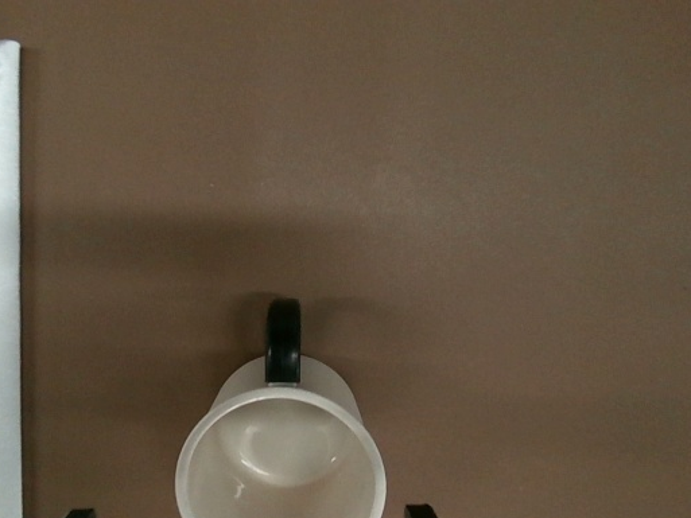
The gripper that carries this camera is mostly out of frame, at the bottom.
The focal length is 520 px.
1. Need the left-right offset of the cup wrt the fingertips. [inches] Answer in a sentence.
The left/right displacement of the cup relative to the tool tip is 0.4 in to the right.
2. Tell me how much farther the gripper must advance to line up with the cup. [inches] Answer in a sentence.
The approach depth from the fingertips to the cup is about 5.9 in.
